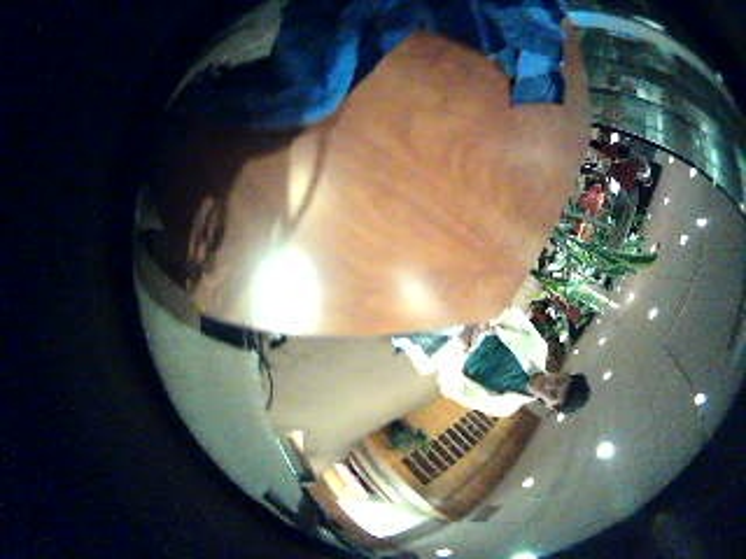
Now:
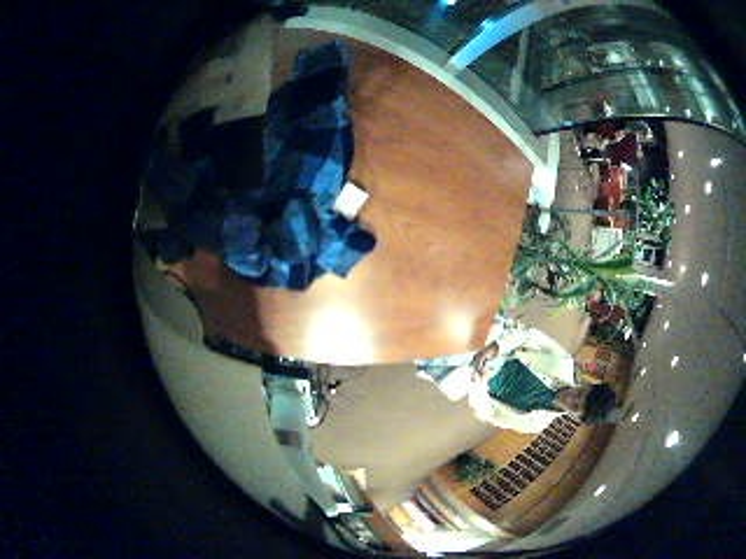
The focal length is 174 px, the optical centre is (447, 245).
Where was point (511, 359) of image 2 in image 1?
[491, 335]
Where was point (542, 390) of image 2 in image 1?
[517, 372]
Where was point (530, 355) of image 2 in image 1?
[510, 334]
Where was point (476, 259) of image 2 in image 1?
[548, 200]
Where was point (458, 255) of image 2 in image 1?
[544, 181]
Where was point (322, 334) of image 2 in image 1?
[285, 248]
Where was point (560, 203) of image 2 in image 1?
hidden
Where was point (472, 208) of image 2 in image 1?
[566, 136]
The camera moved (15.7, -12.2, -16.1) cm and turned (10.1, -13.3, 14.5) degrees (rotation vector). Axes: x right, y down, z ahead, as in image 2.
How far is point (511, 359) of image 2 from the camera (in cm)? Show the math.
Match in image 1: (491, 335)
Lens distortion: too large to triangulate
Depth ≈ 77.6 cm
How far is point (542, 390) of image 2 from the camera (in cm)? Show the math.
Match in image 1: (517, 372)
Lens distortion: too large to triangulate
Depth ≈ 60.6 cm
